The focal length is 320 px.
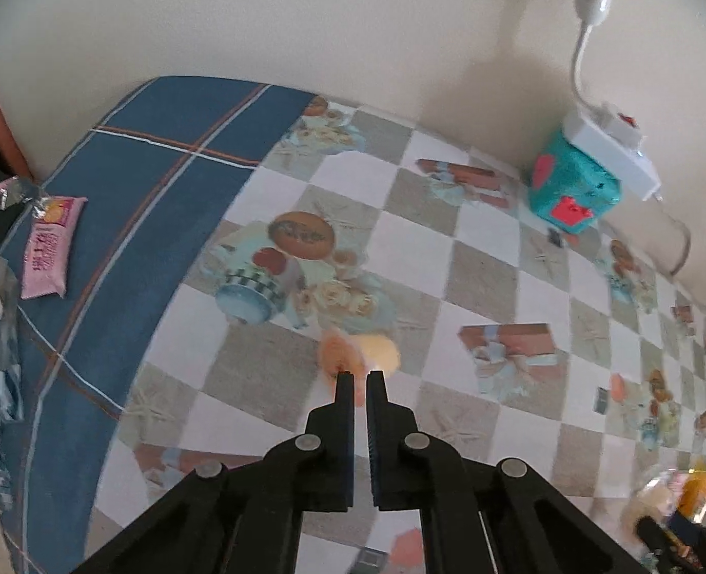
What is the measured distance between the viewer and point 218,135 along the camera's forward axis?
0.906ft

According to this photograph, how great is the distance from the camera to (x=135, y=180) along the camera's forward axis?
0.240 m

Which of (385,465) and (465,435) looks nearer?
(385,465)

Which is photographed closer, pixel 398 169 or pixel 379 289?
pixel 379 289

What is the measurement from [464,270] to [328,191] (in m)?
0.130

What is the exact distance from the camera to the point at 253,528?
0.135 feet

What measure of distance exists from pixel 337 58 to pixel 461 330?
1.002 ft

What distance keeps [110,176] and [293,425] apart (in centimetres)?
30.1

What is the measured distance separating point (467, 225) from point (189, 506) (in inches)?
10.93

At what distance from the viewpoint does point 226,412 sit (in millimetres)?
174

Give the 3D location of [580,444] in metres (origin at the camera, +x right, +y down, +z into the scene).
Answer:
(0.195, 0.132, 0.191)

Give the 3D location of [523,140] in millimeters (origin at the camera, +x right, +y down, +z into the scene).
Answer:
(191, -167, 291)

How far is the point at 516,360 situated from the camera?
0.713 ft

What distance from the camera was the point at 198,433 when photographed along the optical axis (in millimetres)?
165

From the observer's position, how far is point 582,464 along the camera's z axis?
0.184m

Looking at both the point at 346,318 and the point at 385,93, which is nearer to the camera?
the point at 346,318

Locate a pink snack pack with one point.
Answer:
(51, 249)

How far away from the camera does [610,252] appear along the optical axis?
296 mm
